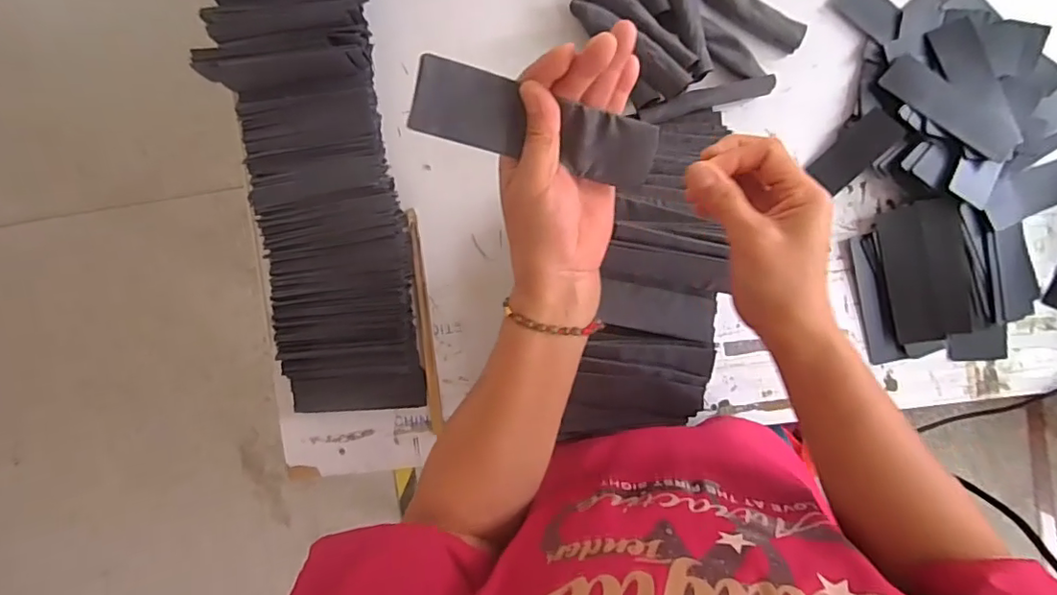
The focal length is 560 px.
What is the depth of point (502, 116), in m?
0.333
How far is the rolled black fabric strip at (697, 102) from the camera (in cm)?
62.0
